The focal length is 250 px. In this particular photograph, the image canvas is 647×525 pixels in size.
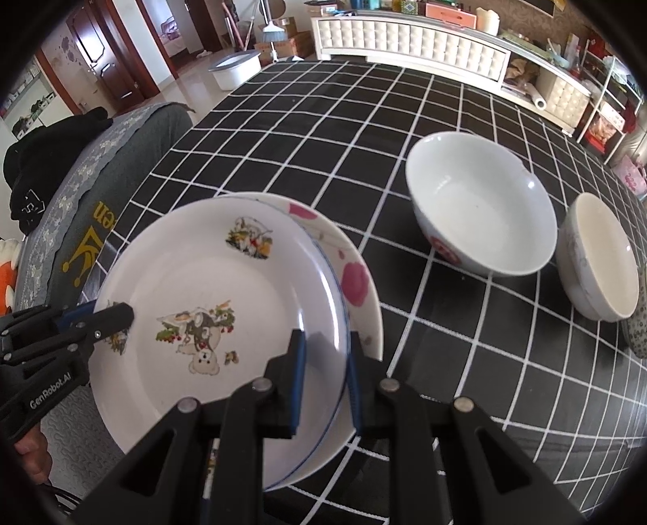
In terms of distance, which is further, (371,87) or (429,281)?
(371,87)

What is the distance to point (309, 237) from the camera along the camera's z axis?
12.6 cm

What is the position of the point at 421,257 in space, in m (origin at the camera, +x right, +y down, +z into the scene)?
(0.069, -0.012, 0.167)

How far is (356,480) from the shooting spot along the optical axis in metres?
0.115

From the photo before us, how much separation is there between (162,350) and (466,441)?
0.551 feet

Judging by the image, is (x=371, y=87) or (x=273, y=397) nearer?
(x=273, y=397)

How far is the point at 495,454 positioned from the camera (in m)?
0.044

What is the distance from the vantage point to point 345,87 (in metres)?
0.271

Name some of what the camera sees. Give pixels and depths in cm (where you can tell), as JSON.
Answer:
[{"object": "white cabinet", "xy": [404, 36]}, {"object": "smaller bowl", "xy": [598, 258]}, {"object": "cartoon bear", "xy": [204, 361], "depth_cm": 12.8}, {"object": "patterned bowl", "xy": [636, 330]}, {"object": "large white bowl", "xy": [481, 210], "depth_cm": 15.7}]

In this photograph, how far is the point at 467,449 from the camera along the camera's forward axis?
47mm

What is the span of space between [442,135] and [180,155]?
30.4cm

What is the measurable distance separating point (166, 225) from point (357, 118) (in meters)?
0.224

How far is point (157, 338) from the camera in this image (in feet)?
0.440

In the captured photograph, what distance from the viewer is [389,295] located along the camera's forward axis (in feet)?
0.524

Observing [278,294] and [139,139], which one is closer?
[278,294]

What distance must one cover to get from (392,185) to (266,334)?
154 millimetres

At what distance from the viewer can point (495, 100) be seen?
0.244m

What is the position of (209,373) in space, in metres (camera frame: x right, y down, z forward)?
(-0.068, 0.058, 0.126)
